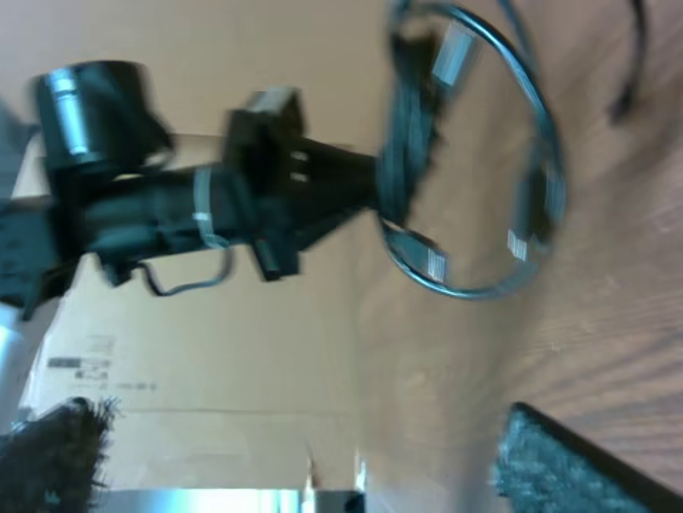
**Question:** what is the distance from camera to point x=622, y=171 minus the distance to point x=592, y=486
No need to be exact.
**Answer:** 0.18 meters.

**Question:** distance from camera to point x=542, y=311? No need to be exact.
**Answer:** 0.32 meters.

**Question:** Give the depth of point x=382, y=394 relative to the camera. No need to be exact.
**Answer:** 0.75 meters.

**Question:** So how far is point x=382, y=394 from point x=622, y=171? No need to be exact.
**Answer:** 0.57 meters.

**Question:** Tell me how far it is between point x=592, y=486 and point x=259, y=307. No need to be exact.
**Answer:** 0.96 meters.

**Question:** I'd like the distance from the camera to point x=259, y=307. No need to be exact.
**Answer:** 1.00 meters.

